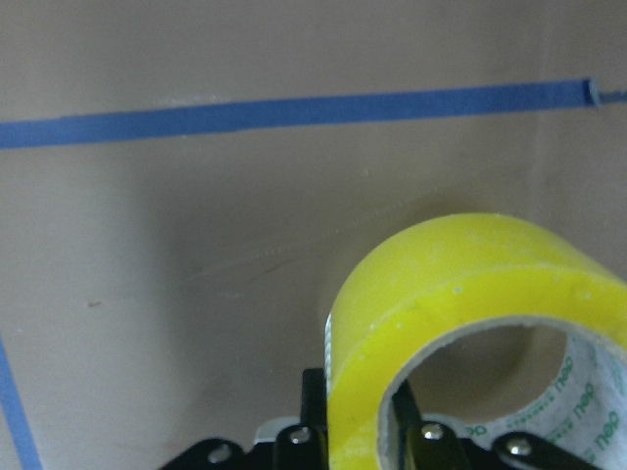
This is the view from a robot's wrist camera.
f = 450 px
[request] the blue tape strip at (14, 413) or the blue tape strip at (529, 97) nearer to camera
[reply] The blue tape strip at (529, 97)
